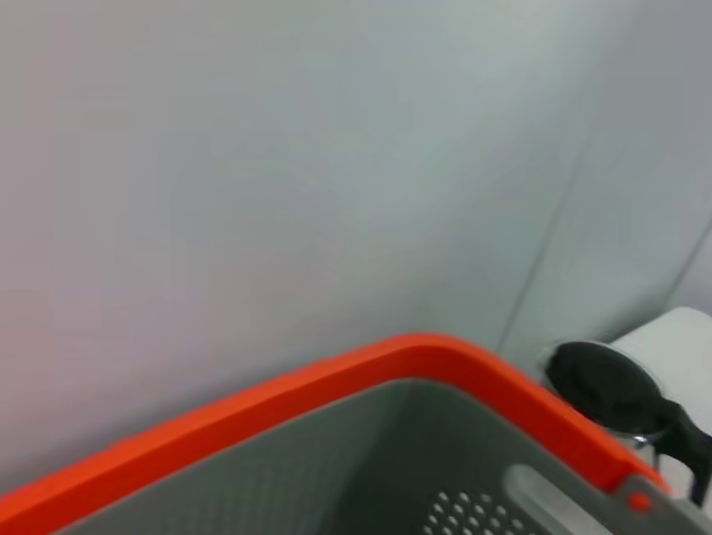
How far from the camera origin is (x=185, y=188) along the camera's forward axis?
0.289 m

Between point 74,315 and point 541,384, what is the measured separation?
31.9 cm

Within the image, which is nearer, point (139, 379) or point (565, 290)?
point (139, 379)

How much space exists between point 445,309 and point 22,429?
26.3 cm

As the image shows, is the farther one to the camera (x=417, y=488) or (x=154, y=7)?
(x=417, y=488)

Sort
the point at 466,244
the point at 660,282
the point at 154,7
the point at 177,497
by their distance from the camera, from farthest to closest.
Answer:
the point at 660,282, the point at 466,244, the point at 177,497, the point at 154,7

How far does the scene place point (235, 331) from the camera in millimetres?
358

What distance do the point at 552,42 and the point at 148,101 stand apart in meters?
0.230

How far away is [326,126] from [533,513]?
219mm

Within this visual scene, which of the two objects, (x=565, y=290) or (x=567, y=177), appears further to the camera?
(x=565, y=290)

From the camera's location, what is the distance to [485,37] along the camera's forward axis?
0.355 meters

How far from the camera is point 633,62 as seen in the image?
0.468m

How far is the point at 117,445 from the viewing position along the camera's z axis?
285mm

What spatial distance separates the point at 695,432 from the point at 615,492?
0.170 meters

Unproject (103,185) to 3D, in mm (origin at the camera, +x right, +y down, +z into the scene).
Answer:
(-88, -29, 265)

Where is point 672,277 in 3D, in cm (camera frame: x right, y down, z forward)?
(32.3, 1.0, 77.0)

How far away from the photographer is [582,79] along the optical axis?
1.431 feet

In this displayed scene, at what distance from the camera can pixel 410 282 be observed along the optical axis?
17.12 inches

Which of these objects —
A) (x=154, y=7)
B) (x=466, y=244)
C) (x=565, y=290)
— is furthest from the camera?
(x=565, y=290)

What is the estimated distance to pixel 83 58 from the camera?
0.771 ft

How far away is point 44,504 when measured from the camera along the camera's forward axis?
26.4cm

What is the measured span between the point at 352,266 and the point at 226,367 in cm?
8.2

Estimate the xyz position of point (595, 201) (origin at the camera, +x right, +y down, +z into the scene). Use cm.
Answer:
(17.2, -4.8, 54.1)
